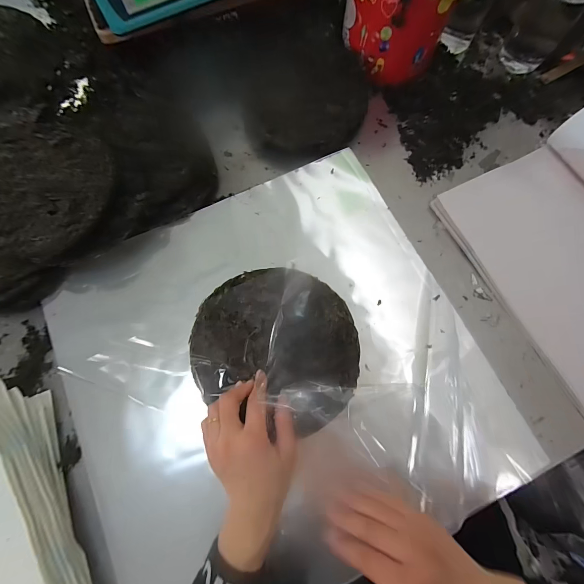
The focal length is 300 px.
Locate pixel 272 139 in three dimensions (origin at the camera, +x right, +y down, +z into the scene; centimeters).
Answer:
(-3.0, -23.2, 46.0)

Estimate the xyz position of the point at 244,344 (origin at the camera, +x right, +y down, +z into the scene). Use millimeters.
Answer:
(-58, 64, 368)

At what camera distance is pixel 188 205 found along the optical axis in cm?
44.3

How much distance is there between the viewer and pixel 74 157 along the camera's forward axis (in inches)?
15.79

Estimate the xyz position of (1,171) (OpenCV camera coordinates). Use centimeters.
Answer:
(-37.6, -15.6, 39.2)

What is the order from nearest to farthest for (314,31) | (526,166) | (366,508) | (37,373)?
(366,508), (37,373), (526,166), (314,31)

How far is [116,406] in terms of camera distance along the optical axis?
39.5 cm

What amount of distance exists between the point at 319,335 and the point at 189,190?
0.279m

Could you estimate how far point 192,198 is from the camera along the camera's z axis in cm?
44.2

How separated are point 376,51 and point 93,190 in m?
0.469

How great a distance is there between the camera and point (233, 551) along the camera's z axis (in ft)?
0.911

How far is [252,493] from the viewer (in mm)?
291

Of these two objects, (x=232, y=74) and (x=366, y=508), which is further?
(x=232, y=74)

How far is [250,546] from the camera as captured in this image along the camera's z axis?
0.282 m

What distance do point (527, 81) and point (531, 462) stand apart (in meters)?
0.601

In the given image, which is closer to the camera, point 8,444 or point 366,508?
point 366,508

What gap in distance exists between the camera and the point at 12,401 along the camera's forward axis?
357 millimetres

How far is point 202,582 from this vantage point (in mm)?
284

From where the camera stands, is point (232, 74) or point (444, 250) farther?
point (232, 74)

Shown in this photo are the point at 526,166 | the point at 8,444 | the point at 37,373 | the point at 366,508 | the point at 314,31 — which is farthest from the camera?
the point at 314,31

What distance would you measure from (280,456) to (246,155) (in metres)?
0.438

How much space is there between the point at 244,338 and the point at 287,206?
20.9 cm

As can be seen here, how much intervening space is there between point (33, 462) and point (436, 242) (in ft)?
1.924
